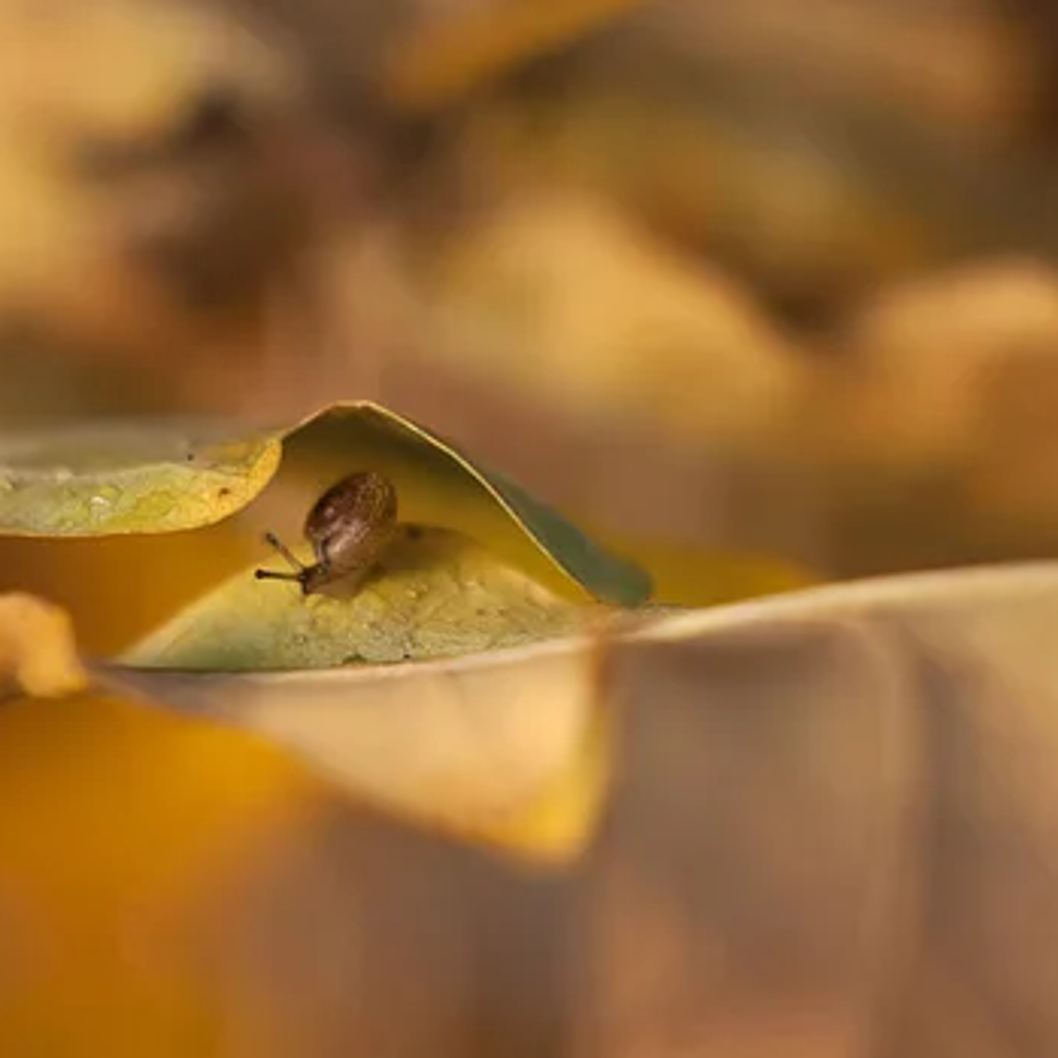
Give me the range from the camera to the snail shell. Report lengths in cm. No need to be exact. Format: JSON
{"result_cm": 12}

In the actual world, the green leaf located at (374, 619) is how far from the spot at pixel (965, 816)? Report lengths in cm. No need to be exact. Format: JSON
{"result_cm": 2}

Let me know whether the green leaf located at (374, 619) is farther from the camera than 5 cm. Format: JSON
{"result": true}

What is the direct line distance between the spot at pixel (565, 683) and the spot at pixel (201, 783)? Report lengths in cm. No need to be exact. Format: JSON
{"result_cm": 2}

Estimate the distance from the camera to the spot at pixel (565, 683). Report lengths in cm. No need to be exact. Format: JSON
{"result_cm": 11}

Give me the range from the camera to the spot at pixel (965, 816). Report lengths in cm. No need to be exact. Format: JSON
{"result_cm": 11}

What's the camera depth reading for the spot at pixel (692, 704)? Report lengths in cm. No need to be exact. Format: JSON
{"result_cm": 11}

